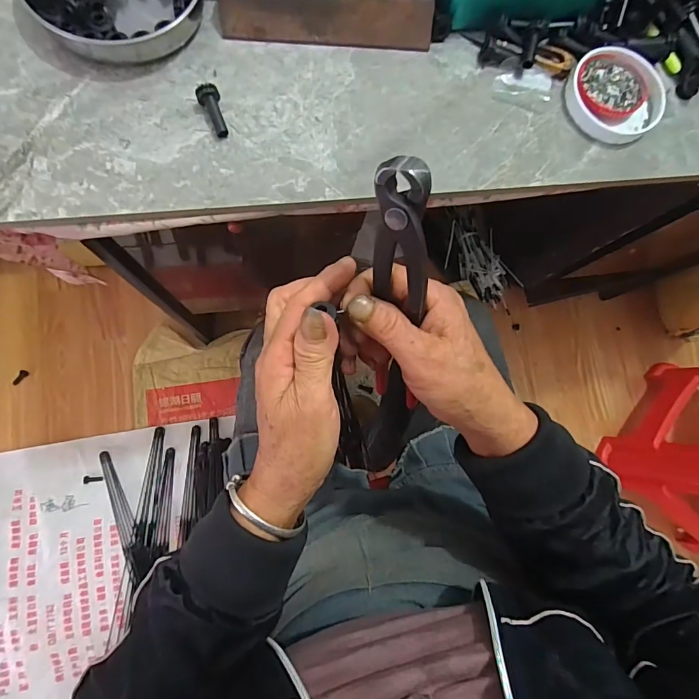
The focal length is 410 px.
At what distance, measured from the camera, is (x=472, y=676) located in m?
0.216

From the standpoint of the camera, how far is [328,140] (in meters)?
0.349

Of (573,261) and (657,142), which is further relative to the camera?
(573,261)

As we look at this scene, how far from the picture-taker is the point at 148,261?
1118mm

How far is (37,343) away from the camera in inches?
41.33

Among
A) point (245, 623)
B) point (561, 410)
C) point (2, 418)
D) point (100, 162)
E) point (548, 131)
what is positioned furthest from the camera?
point (561, 410)

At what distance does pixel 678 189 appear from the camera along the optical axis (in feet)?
2.055

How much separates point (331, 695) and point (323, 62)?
18.22 inches

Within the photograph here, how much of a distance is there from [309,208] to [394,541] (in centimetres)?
31.4

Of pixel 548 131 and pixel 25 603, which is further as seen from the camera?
pixel 25 603

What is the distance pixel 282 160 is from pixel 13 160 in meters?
0.206

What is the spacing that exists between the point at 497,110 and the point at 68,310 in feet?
3.710

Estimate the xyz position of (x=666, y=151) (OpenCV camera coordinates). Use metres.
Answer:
(0.307, -0.192, 0.394)

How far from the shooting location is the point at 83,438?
3.279 ft

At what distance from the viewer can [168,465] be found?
1023mm

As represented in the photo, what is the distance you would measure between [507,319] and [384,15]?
98.6 cm

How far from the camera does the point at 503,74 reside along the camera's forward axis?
0.387 meters

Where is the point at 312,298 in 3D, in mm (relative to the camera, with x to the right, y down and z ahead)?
(-23, -31, 248)

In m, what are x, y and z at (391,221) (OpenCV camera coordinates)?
(0.021, -0.064, 0.203)

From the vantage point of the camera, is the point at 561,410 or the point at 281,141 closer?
the point at 281,141

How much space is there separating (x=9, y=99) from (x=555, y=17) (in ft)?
1.593

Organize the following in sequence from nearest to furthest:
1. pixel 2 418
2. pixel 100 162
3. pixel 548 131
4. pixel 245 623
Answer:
pixel 245 623 → pixel 100 162 → pixel 548 131 → pixel 2 418

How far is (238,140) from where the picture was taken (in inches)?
13.29
